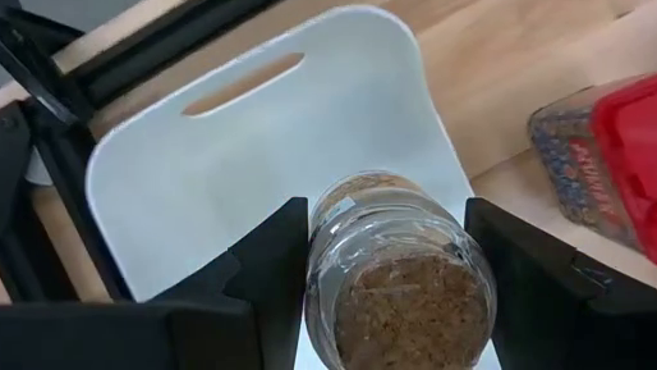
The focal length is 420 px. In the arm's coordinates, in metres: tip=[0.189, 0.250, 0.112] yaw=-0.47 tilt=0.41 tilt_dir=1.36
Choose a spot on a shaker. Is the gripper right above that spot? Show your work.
Shaker: pixel (396, 281)
Spot straight below the gripper: (390, 215)
Error right in the image ≈ 0.002 m
Error up in the image ≈ -0.007 m
Image right, in the arm's axes = (cos(yaw), sin(yaw)) = (cos(-0.47), sin(-0.47)) = (0.892, -0.453)
Image up, in the arm's axes = (-sin(yaw), cos(yaw)) = (0.453, 0.892)
Move = error right * image right + error up * image up = 0.002 * (0.892, -0.453) + (-0.007) * (0.453, 0.892) = (-0.001, -0.007) m
New position = tip + move = (0.189, 0.250) + (-0.001, -0.007) = (0.188, 0.243) m
Distance to move = sqrt((-0.001)^2 + (-0.007)^2) = 0.007 m
Lined up (within 0.02 m)? 0.007 < 0.02, so yes
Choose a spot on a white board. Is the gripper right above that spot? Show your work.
White board: pixel (247, 140)
Spot straight below the gripper: (390, 215)
Error right in the image ≈ -0.083 m
Error up in the image ≈ 0.027 m
Image right, in the arm's axes = (cos(yaw), sin(yaw)) = (cos(-0.47), sin(-0.47)) = (0.892, -0.453)
Image up, in the arm's axes = (-sin(yaw), cos(yaw)) = (0.453, 0.892)
Move = error right * image right + error up * image up = -0.083 * (0.892, -0.453) + 0.027 * (0.453, 0.892) = (-0.062, 0.062) m
New position = tip + move = (0.189, 0.250) + (-0.062, 0.062) = (0.127, 0.312) m
Distance to move = sqrt((-0.062)^2 + 0.062^2) = 0.088 m
Lined up (within 0.02 m)? 0.088 >= 0.02, so no
